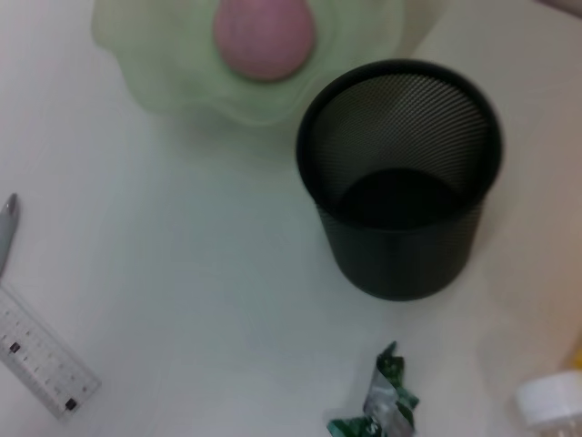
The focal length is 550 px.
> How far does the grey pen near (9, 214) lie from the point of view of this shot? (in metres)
0.366 m
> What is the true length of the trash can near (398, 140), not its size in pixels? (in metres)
0.119 m
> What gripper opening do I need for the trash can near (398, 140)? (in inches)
3.2 in
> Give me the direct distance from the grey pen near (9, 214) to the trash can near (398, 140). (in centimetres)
25.7 cm
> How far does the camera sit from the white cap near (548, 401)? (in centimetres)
23.0 cm
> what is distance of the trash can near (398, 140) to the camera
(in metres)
0.294 m
